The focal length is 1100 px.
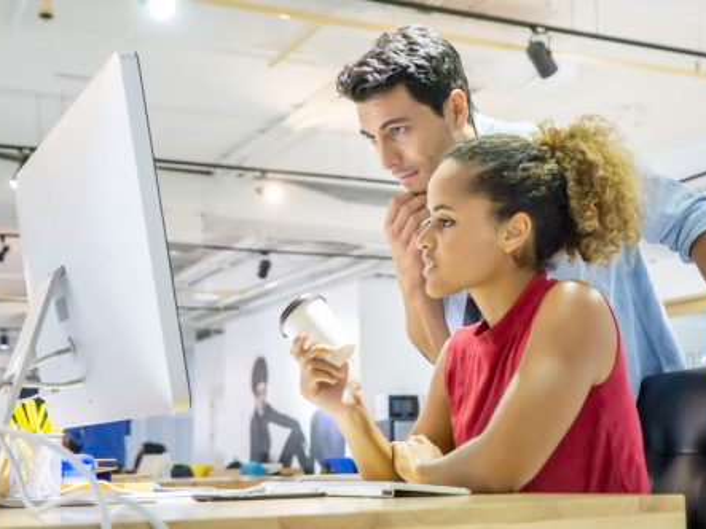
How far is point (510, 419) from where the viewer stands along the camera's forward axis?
1360mm

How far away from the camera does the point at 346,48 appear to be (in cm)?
662

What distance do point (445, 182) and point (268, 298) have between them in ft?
51.4

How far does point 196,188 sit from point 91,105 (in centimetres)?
904

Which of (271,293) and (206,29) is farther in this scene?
(271,293)

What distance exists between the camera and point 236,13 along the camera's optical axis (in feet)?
21.2

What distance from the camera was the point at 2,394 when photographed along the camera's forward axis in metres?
1.58

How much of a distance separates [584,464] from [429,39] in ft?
3.35

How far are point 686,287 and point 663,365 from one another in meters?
9.54

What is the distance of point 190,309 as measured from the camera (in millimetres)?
19265

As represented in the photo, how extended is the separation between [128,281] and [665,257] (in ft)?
35.1

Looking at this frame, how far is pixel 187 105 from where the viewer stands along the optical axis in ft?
27.7

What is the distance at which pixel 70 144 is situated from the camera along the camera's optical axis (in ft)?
4.74

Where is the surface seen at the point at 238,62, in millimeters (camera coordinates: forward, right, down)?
(7448, -774, -1360)

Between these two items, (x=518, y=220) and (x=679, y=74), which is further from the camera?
(x=679, y=74)

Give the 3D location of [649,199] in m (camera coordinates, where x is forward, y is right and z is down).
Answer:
(1.96, 0.53, -0.12)

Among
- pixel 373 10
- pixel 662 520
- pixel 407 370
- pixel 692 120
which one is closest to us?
pixel 662 520

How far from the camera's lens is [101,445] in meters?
9.99

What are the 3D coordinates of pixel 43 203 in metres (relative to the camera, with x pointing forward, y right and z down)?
(1.60, -0.45, -0.09)

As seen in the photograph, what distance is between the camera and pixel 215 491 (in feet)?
4.52

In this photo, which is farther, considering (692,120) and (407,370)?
(407,370)

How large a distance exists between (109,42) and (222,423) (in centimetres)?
1253

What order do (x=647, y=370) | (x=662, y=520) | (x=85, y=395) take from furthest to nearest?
(x=647, y=370) → (x=85, y=395) → (x=662, y=520)
